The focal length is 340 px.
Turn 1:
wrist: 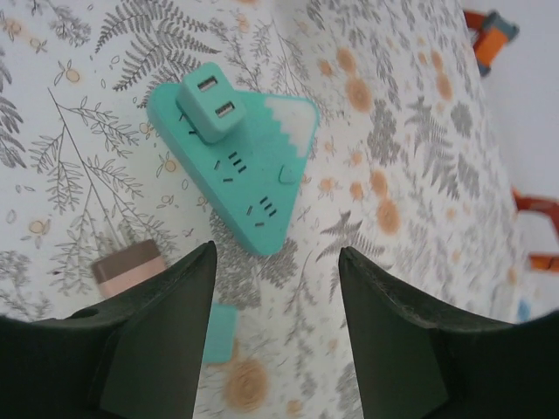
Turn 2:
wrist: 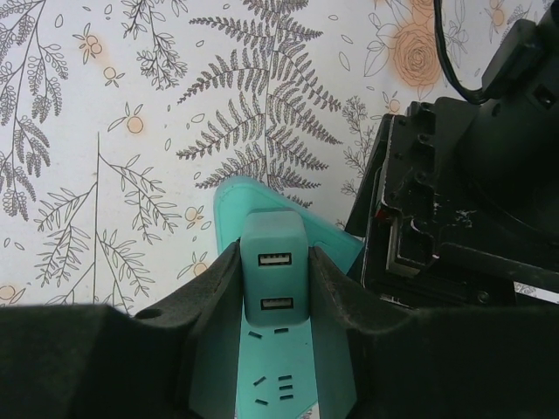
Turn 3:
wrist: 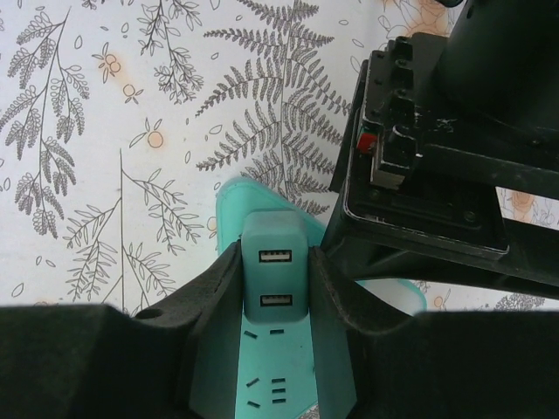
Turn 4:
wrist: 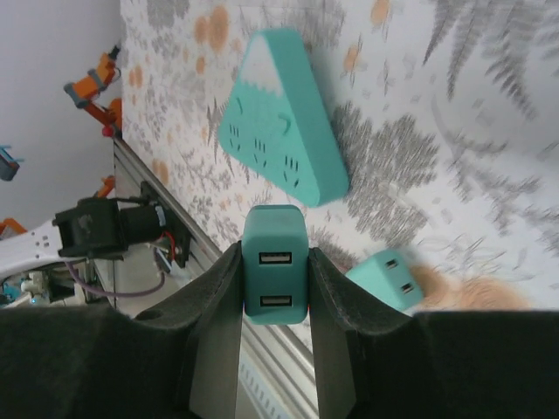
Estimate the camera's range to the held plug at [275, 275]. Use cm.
13.2
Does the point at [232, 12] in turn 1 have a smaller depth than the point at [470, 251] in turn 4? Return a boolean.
false
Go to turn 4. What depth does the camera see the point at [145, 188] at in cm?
63.3
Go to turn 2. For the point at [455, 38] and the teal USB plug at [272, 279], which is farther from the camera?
point at [455, 38]
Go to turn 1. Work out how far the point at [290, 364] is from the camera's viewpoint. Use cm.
30.2
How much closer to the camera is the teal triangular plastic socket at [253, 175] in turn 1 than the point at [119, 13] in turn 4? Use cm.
41.5
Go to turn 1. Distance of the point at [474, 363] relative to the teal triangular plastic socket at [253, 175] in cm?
22.6
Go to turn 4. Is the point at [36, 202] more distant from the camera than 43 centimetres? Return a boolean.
true
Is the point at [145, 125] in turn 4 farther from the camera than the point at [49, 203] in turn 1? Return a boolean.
true
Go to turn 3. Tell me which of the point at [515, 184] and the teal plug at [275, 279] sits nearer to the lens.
point at [515, 184]
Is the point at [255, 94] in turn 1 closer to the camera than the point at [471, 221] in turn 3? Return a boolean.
false
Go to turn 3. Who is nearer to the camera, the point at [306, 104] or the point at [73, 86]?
point at [73, 86]
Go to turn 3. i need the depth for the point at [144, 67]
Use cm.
18.0
